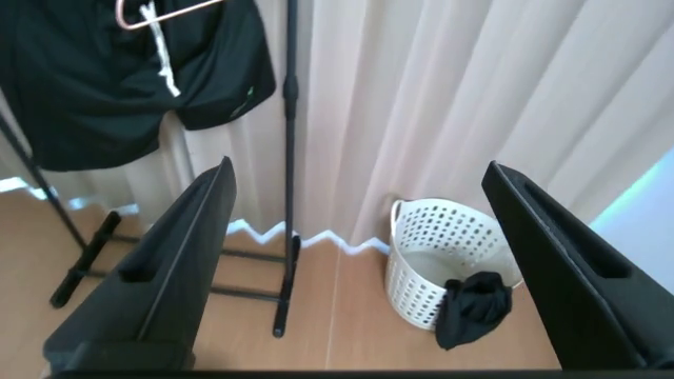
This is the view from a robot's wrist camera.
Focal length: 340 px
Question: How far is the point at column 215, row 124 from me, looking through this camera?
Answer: ~90.0 cm.

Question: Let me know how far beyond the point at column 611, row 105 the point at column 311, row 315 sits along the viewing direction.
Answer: ~41.5 cm.

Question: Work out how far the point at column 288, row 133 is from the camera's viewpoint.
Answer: ~75.2 cm.

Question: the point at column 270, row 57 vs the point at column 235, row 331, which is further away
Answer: The point at column 235, row 331.

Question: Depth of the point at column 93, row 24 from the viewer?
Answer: ~55.6 cm.

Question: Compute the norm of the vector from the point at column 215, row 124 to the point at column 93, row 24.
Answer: ~36.9 cm.

